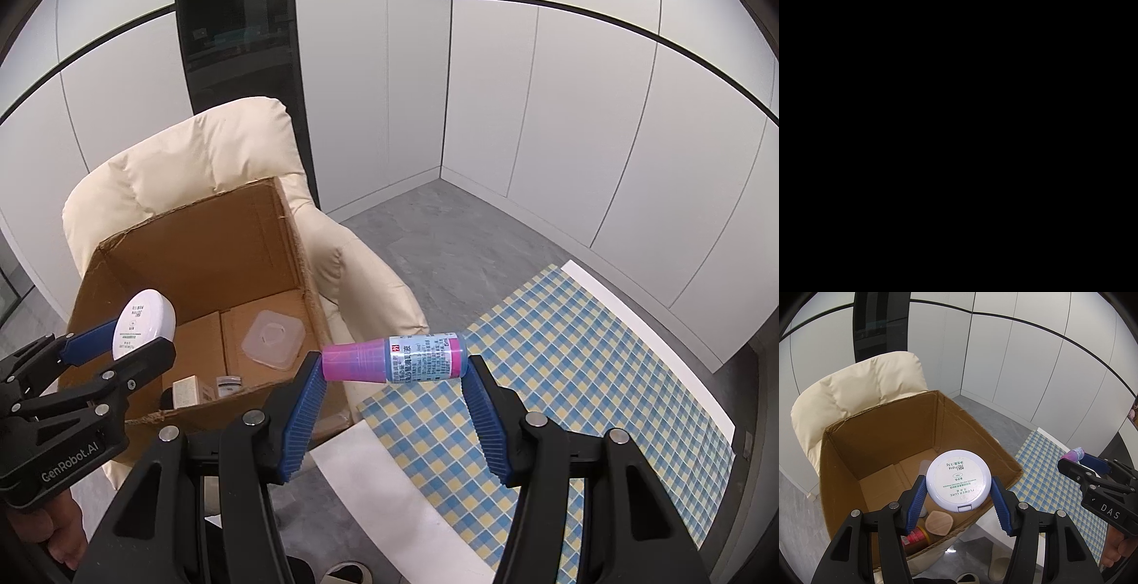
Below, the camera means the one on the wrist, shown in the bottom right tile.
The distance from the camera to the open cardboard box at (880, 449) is 0.331 m.
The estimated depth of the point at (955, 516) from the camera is 0.332 m.
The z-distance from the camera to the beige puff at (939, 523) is 0.292 m.
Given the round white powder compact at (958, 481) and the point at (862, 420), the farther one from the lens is the point at (862, 420).
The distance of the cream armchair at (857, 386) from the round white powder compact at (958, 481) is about 0.447 m.
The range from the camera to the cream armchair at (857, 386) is 0.331 m.
